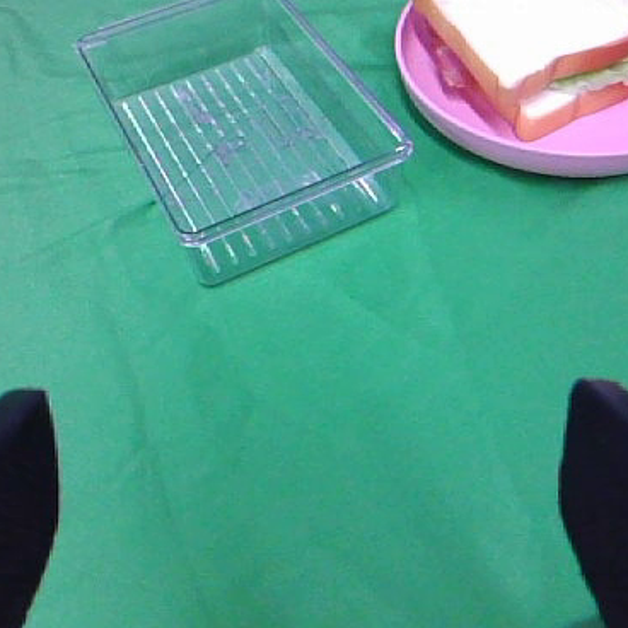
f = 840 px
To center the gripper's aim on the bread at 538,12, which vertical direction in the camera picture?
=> up
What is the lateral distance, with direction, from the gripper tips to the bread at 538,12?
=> 0.14 m to the right
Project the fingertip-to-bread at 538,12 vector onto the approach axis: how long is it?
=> approximately 0.41 m
